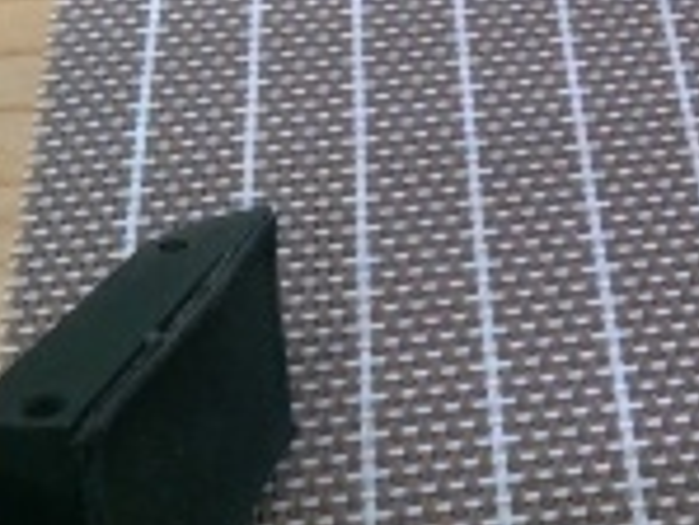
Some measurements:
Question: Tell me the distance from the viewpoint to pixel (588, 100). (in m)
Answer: 0.116 m

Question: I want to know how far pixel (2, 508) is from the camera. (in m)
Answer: 0.069 m

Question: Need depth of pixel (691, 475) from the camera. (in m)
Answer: 0.095 m

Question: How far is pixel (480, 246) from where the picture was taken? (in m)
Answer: 0.110 m

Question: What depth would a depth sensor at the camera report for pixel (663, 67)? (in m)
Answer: 0.116 m

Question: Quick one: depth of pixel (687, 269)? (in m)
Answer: 0.104 m

